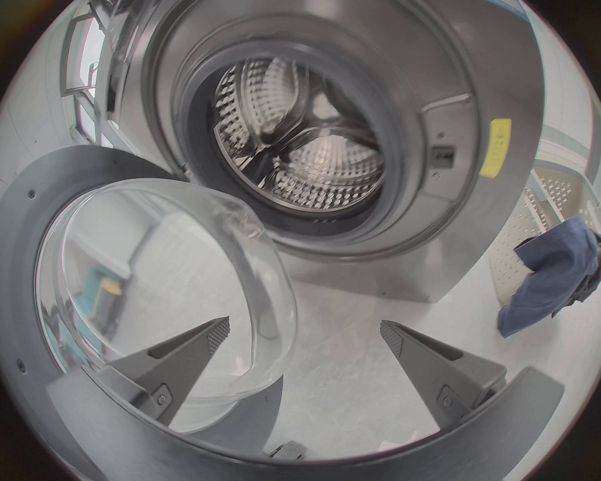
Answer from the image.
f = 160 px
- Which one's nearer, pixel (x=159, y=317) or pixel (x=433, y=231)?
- Pixel (x=433, y=231) is closer to the camera.
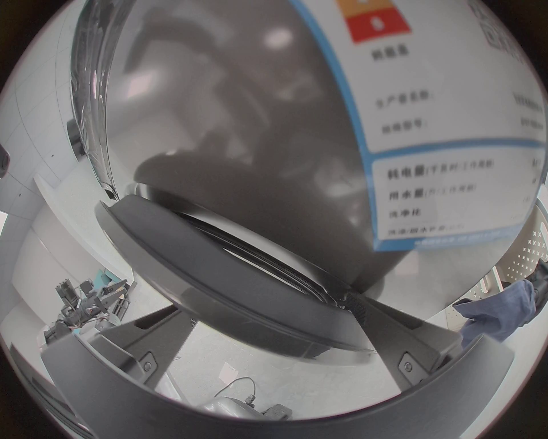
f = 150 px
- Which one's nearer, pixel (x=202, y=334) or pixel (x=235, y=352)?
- Pixel (x=235, y=352) is closer to the camera.
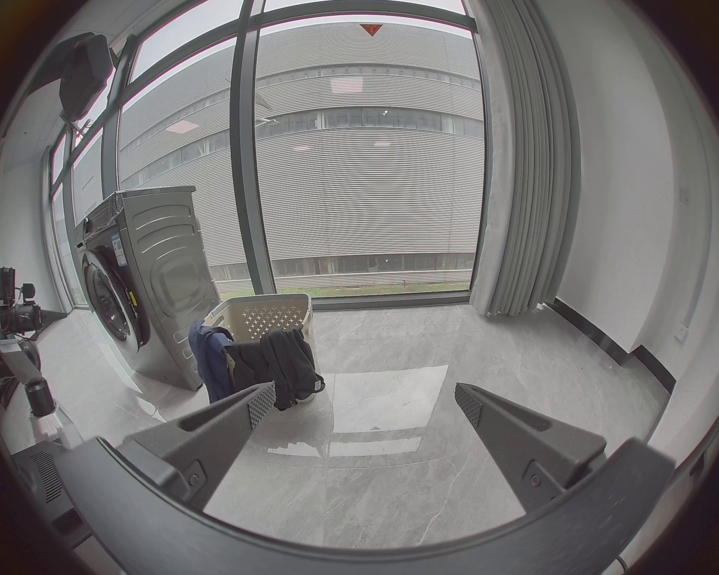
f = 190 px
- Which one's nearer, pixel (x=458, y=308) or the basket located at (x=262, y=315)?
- The basket located at (x=262, y=315) is closer to the camera.
